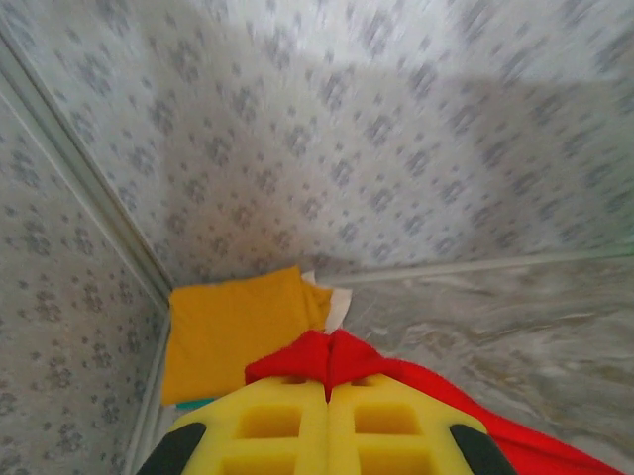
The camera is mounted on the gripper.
The distance from the camera to the folded orange-yellow tee at (233, 332) is 618 millimeters.
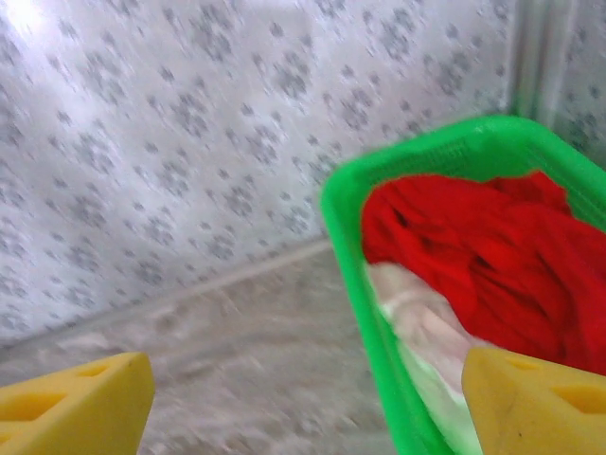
The distance from the camera to the crumpled red t-shirt at (473, 246) is 339 millimeters.
